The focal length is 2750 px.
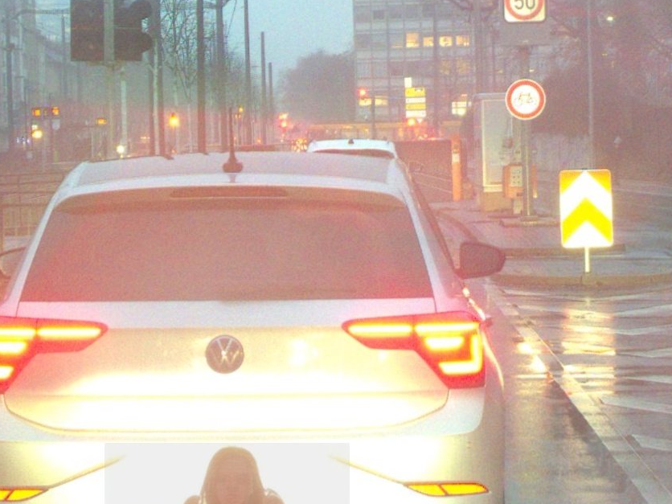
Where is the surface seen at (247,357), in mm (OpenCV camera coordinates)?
(-252, 298, 7866)

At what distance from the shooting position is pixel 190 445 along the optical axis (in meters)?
7.90

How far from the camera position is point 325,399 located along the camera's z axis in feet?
25.8

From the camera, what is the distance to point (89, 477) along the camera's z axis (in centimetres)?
783

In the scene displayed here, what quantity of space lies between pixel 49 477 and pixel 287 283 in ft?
2.86

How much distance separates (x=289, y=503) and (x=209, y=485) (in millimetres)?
241

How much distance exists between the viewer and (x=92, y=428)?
7.84 metres

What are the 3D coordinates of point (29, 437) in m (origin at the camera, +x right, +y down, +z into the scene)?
(-0.87, 0.52, 7.89)

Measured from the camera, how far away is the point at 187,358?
7879 millimetres

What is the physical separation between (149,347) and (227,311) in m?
0.24

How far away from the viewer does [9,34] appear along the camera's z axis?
777 cm

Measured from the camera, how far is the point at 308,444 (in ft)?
26.0

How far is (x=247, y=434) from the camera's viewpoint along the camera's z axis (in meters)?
7.88

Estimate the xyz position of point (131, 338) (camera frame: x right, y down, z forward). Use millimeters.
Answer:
(-582, 246, 7859)

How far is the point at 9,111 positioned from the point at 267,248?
2.78 ft

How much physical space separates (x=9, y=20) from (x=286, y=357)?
4.04 feet

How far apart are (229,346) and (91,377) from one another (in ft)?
1.33

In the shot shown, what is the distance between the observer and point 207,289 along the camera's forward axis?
7.92 m
